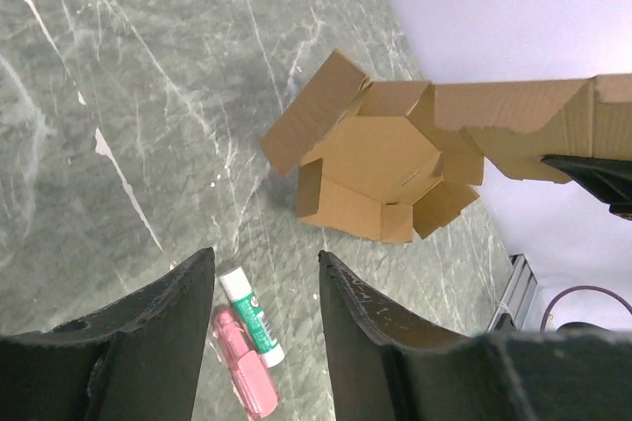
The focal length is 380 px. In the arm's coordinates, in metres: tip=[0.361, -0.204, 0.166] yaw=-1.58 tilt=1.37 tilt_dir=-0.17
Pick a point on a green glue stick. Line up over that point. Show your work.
Green glue stick: at (237, 287)
Going straight down, the gripper lands at: (135, 309)
Gap right in the picture ≈ 0.069 m
Gap up in the picture ≈ 0.024 m
Picture right, in the arm's axes = (cos(yaw), sin(yaw)) = (cos(-1.58), sin(-1.58)) = (-0.009, -1.000)
Picture up, in the arm's axes = (-sin(yaw), cos(yaw)) = (1.000, -0.009)
Move = gap right × picture right + gap up × picture up = 0.069 × (-0.009, -1.000) + 0.024 × (1.000, -0.009) = (0.023, -0.069) m
New position = tip + move = (0.361, -0.204) + (0.023, -0.069) = (0.384, -0.273) m
Distance to move = √(0.023² + (-0.069)²) = 0.073 m
Lined up to begin with (within 0.02 m)? 0.073 ≥ 0.02, so no
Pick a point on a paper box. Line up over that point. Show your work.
Paper box: at (390, 168)
Going straight down, the gripper lands at: (135, 309)
Gap right in the picture ≈ 0.217 m
Gap up in the picture ≈ 0.164 m
Picture right, in the arm's axes = (cos(yaw), sin(yaw)) = (cos(-1.58), sin(-1.58)) = (-0.009, -1.000)
Picture up, in the arm's axes = (-sin(yaw), cos(yaw)) = (1.000, -0.009)
Move = gap right × picture right + gap up × picture up = 0.217 × (-0.009, -1.000) + 0.164 × (1.000, -0.009) = (0.162, -0.218) m
New position = tip + move = (0.361, -0.204) + (0.162, -0.218) = (0.523, -0.422) m
Distance to move = √(0.162² + (-0.218)²) = 0.272 m
Lined up to begin with (within 0.02 m)? 0.272 ≥ 0.02, so no
